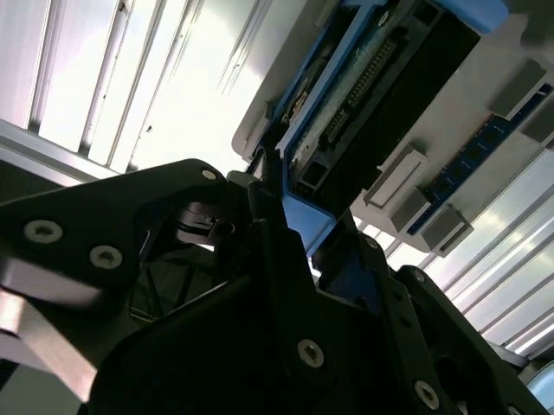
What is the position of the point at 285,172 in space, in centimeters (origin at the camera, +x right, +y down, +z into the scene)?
(0.4, -1.2, 12.8)

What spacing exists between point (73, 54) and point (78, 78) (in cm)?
1.6

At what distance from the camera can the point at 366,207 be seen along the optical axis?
0.953 ft

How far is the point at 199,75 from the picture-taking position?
0.816 feet

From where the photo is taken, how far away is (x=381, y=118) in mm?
101

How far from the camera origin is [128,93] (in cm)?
25.6

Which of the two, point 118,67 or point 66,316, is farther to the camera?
point 118,67

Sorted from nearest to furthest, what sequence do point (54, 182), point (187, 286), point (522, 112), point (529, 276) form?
point (522, 112)
point (54, 182)
point (529, 276)
point (187, 286)

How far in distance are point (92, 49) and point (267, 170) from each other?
0.195m

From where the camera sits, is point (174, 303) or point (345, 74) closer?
point (345, 74)

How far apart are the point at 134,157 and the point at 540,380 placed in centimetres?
47.6

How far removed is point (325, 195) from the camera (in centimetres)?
11.6

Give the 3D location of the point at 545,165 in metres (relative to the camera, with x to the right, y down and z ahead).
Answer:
(0.222, -0.033, 0.279)

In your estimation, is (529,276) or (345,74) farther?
(529,276)

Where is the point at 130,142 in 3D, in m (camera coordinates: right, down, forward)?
(-0.117, -0.051, 0.276)

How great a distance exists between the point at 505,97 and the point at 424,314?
0.696 feet

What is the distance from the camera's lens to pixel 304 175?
11.4 centimetres

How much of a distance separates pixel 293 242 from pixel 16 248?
60 mm

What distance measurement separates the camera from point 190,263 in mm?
1315

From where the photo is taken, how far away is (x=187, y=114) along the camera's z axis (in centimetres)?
26.3

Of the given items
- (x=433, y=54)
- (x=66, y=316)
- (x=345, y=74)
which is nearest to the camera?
(x=66, y=316)

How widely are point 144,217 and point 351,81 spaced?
0.073 metres

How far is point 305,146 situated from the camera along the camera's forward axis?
0.122 m
